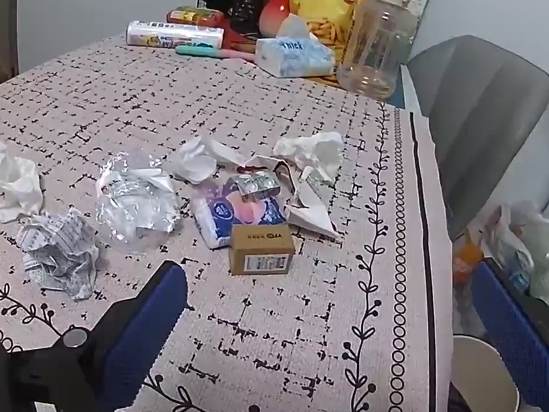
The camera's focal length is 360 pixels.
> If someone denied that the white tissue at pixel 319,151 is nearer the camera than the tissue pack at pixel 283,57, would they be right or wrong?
Wrong
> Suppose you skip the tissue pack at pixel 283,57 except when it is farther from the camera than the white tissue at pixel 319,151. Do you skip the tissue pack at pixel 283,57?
No
